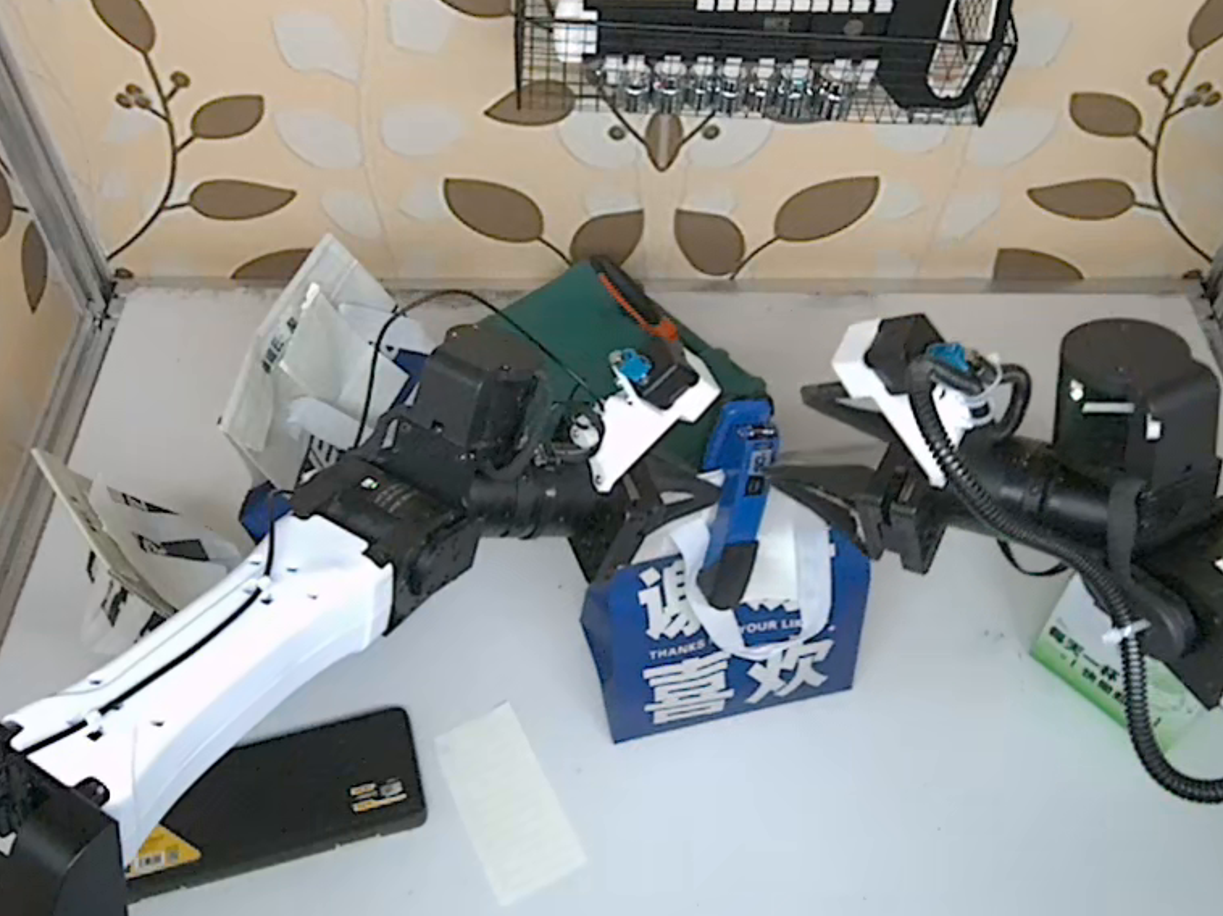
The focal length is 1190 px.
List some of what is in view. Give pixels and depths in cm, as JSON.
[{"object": "white receipt", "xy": [525, 836], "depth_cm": 88.1}, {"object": "black socket tool set", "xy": [915, 31], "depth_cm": 85.3}]
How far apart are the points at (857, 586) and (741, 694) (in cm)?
12.2
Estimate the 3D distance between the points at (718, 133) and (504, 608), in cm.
49.1
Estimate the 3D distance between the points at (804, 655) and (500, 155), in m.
0.55
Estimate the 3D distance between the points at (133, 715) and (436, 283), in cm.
80.3
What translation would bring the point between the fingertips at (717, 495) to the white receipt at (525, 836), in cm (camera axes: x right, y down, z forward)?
-13.0, 26.1, 10.9
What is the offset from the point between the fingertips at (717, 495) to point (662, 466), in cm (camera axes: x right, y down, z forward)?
-3.8, -2.1, -3.7
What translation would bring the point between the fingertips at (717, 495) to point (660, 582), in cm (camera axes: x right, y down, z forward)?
-3.3, 6.6, 6.0
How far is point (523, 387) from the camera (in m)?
0.64
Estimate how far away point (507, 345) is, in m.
0.65
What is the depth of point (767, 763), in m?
0.91
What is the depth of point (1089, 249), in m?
1.23
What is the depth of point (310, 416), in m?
0.86
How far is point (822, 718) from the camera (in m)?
0.92
